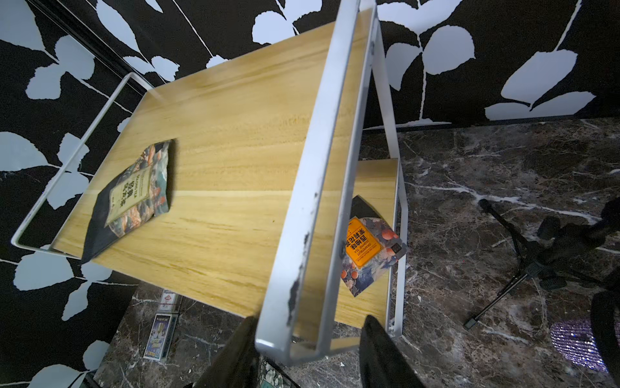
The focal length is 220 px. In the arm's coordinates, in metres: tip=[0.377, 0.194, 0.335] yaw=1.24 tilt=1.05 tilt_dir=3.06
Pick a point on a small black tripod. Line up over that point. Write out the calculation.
Small black tripod: at (543, 262)
Spot straight below the gripper: (308, 323)
Gap right in the picture ≈ 0.193 m
Gap up in the picture ≈ 0.066 m
Picture right, in the arm's axes = (cos(yaw), sin(yaw)) = (cos(1.24), sin(1.24)) = (0.325, 0.946)
Picture up, in the arm's axes = (-sin(yaw), cos(yaw)) = (-0.946, 0.325)
Move = gap right × picture right + gap up × picture up = 0.193 × (0.325, 0.946) + 0.066 × (-0.946, 0.325) = (0.000, 0.204) m
Goal = tip + move = (0.377, 0.194) + (0.000, 0.204) = (0.377, 0.398) m
Length of the move = √(0.000² + 0.204²) = 0.204 m
Lined up to begin with (within 0.02 m)? 0.204 ≥ 0.02, so no
